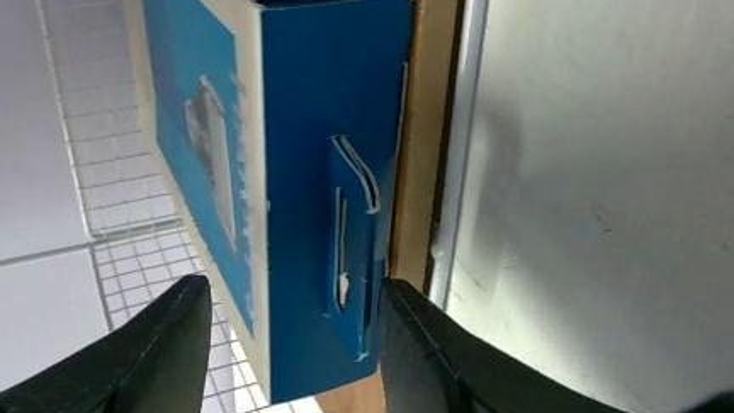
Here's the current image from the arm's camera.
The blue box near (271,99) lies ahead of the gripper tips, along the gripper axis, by 0.9 inches.
